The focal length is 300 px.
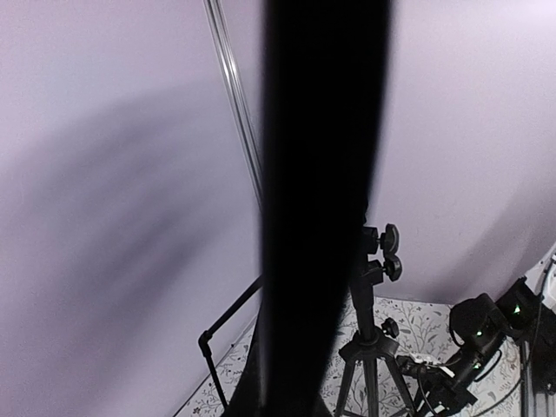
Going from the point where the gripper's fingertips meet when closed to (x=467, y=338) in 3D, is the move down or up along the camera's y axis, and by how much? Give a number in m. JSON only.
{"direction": "down", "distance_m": 0.131}

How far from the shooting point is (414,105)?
1.838ft

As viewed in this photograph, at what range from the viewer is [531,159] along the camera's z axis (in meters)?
0.472

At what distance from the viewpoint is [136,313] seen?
20.07 inches

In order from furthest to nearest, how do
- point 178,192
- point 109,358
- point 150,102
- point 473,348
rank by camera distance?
point 178,192, point 150,102, point 109,358, point 473,348

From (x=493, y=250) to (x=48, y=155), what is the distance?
0.948 meters

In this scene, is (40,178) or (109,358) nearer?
(40,178)

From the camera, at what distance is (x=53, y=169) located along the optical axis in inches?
14.78

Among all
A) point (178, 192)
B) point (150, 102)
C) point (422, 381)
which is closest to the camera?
point (422, 381)

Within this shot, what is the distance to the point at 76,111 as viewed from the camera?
40.2 cm

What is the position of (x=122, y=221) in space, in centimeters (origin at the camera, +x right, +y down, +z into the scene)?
(-27.8, 3.0, 49.2)

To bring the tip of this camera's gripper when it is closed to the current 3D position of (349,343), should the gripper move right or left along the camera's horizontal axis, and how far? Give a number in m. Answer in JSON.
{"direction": "right", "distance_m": 0.085}

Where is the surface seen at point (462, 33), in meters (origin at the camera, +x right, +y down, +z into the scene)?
(0.373, -0.341, 0.441)

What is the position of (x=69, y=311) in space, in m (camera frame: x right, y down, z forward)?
(-0.345, 0.179, 0.392)

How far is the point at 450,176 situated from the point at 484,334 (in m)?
0.378

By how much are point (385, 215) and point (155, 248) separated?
54.1 cm

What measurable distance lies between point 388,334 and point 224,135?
0.589 metres

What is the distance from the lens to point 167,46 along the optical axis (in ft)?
1.806

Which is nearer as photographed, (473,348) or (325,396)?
(473,348)

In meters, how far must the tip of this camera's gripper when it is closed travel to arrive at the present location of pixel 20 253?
0.451

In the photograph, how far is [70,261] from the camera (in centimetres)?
40.2

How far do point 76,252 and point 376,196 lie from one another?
65.4 cm

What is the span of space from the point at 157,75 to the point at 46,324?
1.683ft

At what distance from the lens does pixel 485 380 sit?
0.436 metres

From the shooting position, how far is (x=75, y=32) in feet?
1.224

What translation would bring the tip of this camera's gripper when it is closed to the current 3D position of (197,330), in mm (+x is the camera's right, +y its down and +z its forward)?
(-185, 247, 551)

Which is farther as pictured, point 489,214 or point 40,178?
point 489,214
